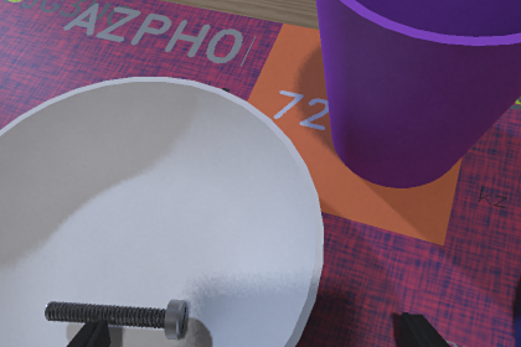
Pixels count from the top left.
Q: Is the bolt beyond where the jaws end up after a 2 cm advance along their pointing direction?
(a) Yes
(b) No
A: (b) No
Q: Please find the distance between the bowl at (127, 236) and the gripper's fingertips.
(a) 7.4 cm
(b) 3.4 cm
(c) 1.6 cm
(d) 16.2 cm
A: (a) 7.4 cm
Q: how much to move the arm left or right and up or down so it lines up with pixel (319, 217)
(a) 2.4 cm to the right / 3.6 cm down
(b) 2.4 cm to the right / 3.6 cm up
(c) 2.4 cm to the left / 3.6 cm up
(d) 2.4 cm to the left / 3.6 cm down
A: (b) 2.4 cm to the right / 3.6 cm up
